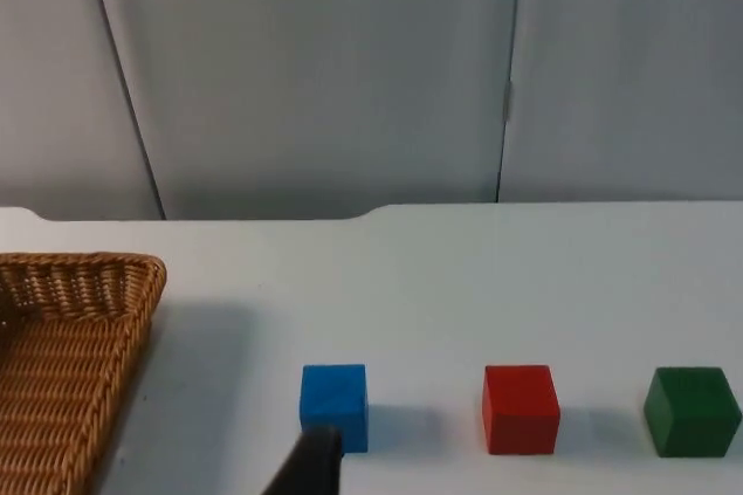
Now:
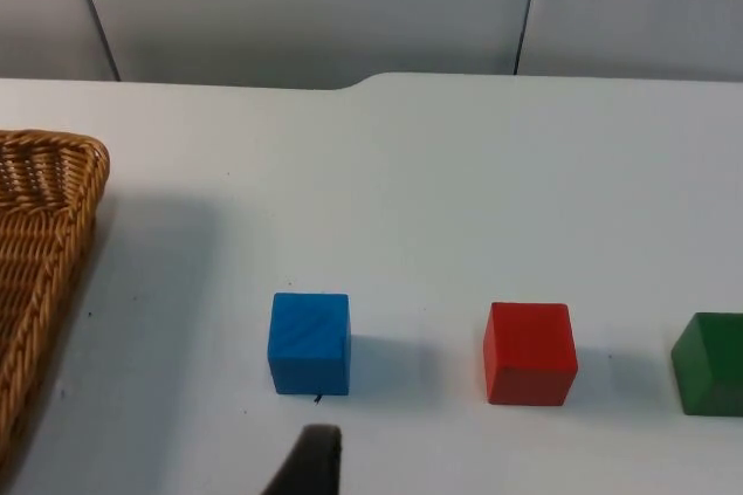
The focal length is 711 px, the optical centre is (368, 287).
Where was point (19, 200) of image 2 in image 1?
[86, 310]
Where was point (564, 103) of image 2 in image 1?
[538, 221]
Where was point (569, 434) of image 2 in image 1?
[560, 477]
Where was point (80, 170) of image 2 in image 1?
[140, 282]
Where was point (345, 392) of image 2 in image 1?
[365, 449]
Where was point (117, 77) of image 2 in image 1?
[162, 220]
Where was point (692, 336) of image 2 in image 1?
[656, 389]
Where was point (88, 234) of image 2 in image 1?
[145, 334]
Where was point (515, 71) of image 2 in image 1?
[497, 199]
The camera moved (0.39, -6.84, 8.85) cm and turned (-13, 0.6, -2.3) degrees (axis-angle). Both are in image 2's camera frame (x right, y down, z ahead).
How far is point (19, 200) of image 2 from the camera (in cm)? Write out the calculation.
In image 1: (86, 310)
Lens distortion: small
Without the rotation = (86, 310) rotated by (13, -0.6, 2.3) degrees = (74, 135)
Disparity in y = 135 - 200 = -65 px
Pixels from centre = 135 - 287 = -152 px
Depth = (focal length * move down - pixels from centre * move ahead) / disparity = (711 * (-6.84) - (-152) * 8.85) / (-65) = (-4863.24 - (-1345.2)) / (-65) = -3518.04 / (-65) = 54.1 cm
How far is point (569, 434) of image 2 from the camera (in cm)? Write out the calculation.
In image 1: (560, 477)
Lens distortion: small
Without the rotation = (560, 477) rotated by (13, -0.6, 2.3) degrees = (541, 318)
Disparity in y = 318 - 434 = -116 px
Pixels from centre = 318 - 287 = 31 px
Depth = (focal length * move down - pixels from centre * move ahead) / disparity = (711 * (-6.84) - 31 * 8.85) / (-116) = (-4863.24 - 274.35) / (-116) = -5137.59 / (-116) = 44.3 cm
